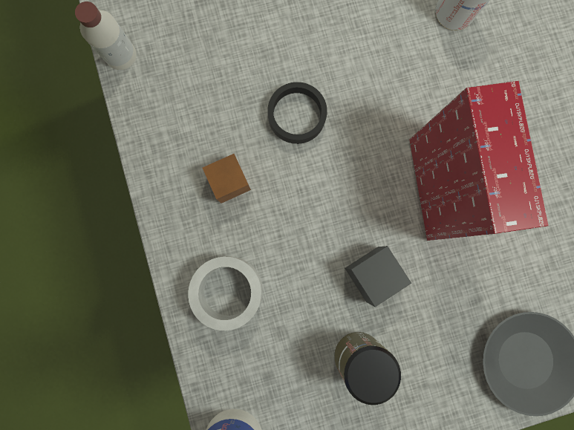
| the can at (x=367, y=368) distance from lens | 0.55 m. |
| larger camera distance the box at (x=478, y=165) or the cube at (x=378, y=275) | The cube. |
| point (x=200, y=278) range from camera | 0.62 m. |
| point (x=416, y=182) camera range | 0.68 m. |
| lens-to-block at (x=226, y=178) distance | 0.63 m. |
